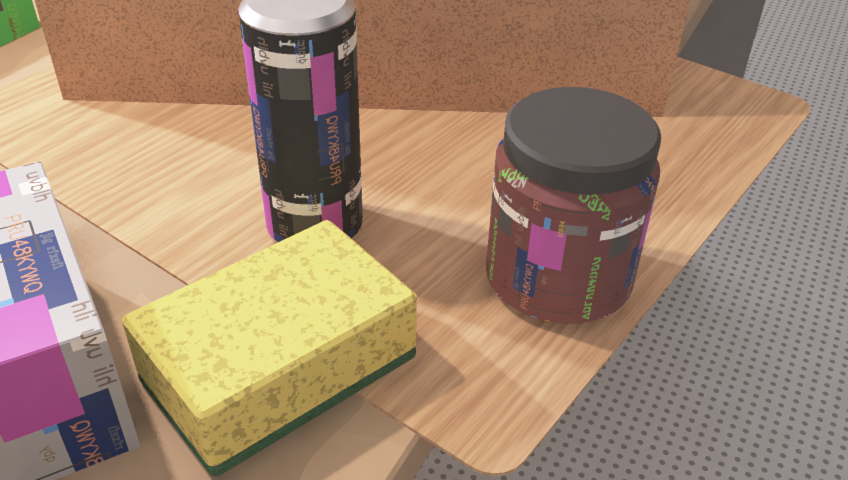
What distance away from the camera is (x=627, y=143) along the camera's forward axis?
376 millimetres

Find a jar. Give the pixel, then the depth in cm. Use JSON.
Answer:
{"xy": [571, 203], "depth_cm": 37.2}

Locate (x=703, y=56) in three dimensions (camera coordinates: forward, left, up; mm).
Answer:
(1260, -409, 269)

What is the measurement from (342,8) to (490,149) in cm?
17.9

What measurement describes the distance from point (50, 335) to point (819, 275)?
1399 mm

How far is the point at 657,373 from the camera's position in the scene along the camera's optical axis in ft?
4.21

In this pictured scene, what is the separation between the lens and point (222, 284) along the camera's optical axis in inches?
15.03

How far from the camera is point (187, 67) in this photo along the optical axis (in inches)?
21.91

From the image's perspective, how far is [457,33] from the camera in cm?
53.7

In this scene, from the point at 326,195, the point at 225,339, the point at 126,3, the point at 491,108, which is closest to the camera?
the point at 225,339

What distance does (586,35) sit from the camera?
0.54 metres

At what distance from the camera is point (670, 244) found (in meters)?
0.47

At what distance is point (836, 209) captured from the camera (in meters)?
1.60

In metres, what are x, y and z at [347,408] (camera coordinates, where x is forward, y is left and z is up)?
(0.384, 0.034, -0.075)

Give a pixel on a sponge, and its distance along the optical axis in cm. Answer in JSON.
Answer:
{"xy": [271, 342], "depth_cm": 35.6}

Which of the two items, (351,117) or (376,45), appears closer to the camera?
(351,117)

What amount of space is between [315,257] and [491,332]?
0.09 meters

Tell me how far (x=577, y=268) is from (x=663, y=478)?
2.780 ft

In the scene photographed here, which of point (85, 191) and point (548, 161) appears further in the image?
point (85, 191)
